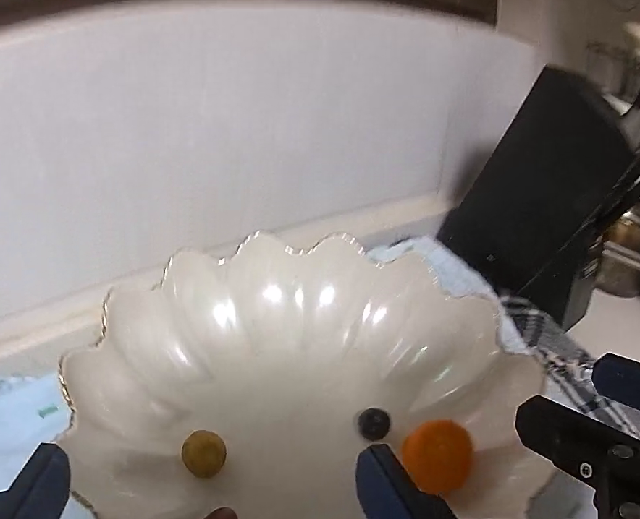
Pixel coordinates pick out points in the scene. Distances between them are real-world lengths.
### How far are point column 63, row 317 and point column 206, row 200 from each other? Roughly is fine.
About 137 millimeters

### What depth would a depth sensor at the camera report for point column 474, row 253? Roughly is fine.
About 445 millimeters

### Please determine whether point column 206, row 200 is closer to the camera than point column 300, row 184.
Yes

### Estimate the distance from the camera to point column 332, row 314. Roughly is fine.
About 336 millimeters

